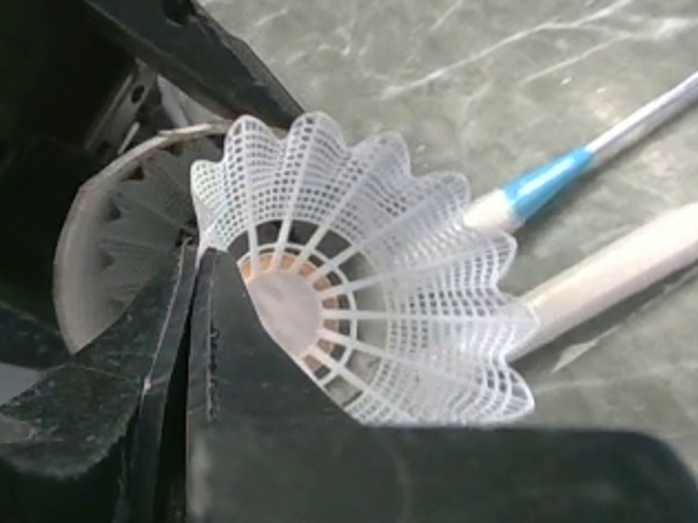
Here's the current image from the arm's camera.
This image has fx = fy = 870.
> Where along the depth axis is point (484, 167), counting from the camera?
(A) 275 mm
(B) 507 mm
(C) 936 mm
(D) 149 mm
B
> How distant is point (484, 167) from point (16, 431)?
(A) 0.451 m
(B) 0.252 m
A
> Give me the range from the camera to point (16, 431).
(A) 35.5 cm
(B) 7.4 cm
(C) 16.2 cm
B
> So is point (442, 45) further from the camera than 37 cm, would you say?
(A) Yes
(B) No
A
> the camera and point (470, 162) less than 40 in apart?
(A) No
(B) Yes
B
